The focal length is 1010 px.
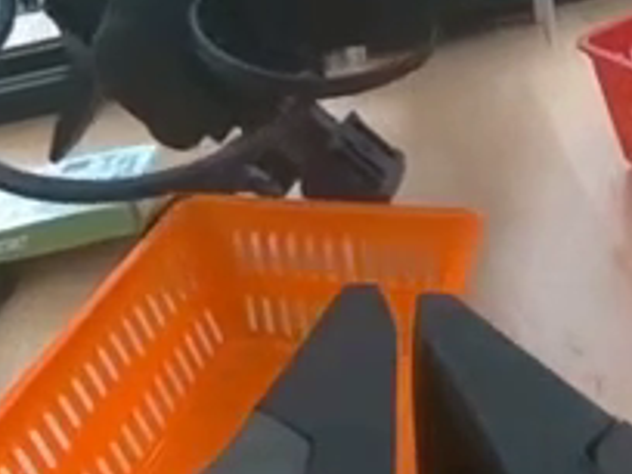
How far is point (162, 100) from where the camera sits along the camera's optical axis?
327 mm

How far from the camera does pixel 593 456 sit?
0.229 feet

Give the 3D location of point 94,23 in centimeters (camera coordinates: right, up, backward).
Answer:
(-8.3, 8.1, -37.6)

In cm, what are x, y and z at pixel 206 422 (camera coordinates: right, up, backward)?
(-3.7, -6.2, -34.3)

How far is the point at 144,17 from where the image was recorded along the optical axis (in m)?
0.314

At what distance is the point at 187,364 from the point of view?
1.146 feet

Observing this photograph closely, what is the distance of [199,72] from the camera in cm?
31.8

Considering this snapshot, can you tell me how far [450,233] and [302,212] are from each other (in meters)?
0.053

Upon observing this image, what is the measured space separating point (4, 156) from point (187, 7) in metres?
0.284

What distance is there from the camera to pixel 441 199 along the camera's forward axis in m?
0.432

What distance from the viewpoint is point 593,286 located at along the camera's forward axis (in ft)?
1.191

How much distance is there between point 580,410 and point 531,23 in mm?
512

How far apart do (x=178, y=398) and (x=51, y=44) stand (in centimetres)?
34.0

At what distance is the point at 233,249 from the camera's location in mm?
356

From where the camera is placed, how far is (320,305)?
34.9 cm

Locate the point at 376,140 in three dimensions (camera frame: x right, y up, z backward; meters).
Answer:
(0.024, 0.038, -0.396)
